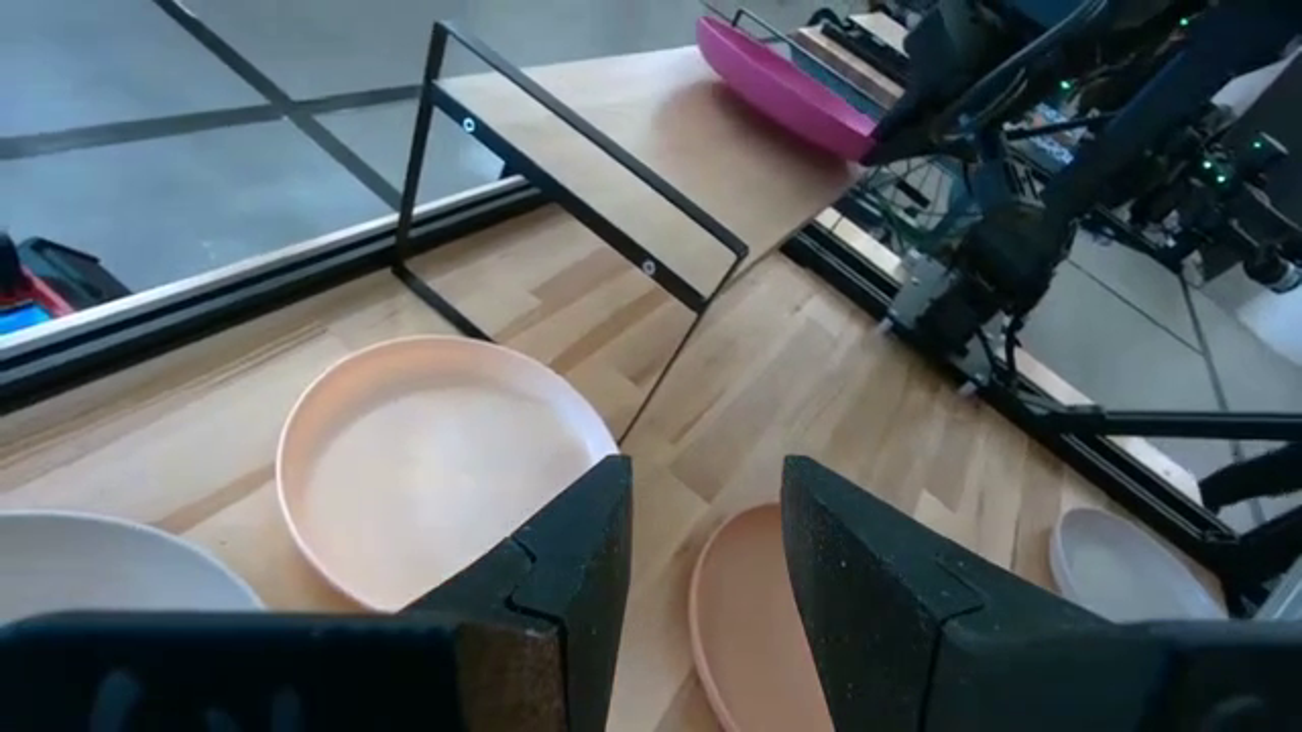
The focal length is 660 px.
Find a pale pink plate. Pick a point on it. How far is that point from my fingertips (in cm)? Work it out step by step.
Where the fingertips would meet: pixel (716, 487), depth ≈ 11.0 cm
Pale pink plate: pixel (440, 436), depth ≈ 38.7 cm
Forward = object depth - fingertip depth = 38.7 - 11.0 = 27.7 cm
Right of the fingertips ≈ -13.7 cm
Down from the fingertips ≈ 1.9 cm
Straight-line distance = sqrt(forward^2 + right^2 + down^2) = sqrt(27.7^2 + (-13.7)^2 + 1.9^2) = 31.0 cm
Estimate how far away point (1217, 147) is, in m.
1.65
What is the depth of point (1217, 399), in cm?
342.8
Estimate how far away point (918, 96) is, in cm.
44.1
